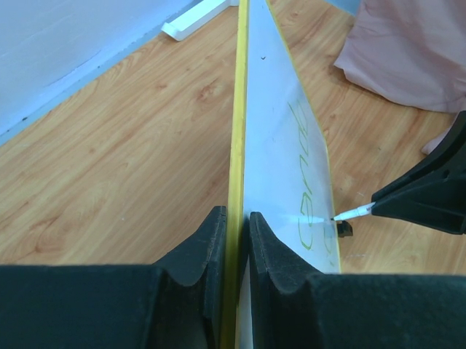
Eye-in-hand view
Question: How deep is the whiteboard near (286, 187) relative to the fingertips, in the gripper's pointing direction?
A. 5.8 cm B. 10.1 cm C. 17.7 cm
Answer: A.

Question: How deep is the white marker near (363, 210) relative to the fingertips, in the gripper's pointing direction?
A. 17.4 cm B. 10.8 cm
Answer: B.

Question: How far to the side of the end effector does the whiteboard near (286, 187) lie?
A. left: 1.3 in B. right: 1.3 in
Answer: B.

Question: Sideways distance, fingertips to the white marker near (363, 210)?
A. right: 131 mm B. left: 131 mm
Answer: A.

